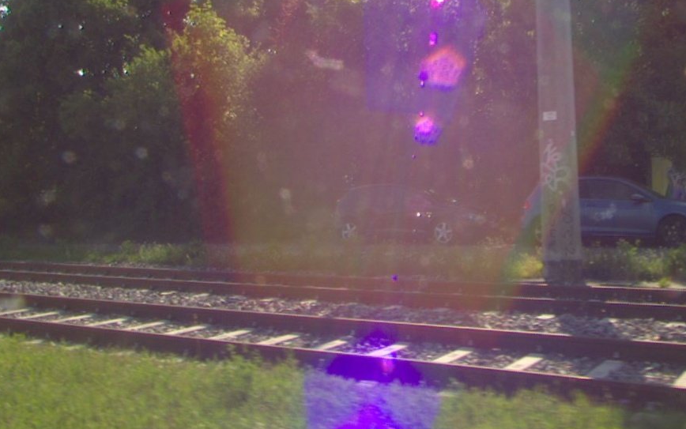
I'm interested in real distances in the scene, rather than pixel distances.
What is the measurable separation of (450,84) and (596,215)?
22.6 feet

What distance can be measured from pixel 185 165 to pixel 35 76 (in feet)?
27.1

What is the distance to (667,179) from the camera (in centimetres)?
2220

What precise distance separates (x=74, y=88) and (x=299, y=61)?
33.1 ft

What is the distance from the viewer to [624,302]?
30.2ft

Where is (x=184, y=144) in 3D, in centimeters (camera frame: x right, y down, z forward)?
(-486, -209, 2438)

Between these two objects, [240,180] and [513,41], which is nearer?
[513,41]

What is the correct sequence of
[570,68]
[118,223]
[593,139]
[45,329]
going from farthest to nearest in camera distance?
[118,223], [593,139], [570,68], [45,329]

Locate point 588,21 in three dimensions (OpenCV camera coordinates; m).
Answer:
(6.84, -5.15, 21.02)

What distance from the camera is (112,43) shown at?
2972cm

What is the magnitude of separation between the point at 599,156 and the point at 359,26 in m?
8.00

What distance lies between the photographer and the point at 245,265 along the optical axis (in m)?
14.4

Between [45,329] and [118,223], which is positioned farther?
[118,223]

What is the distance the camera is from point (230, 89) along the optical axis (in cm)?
2402

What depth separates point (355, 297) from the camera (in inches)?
385

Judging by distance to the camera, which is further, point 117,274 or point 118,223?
point 118,223

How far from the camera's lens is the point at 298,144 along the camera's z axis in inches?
895

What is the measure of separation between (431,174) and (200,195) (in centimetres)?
798

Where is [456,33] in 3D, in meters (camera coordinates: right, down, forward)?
(3.12, -4.79, 21.04)

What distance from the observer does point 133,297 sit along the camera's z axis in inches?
429

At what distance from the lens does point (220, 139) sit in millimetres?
24139

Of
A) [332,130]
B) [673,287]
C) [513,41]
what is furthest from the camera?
[332,130]

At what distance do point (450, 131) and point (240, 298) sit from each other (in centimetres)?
948
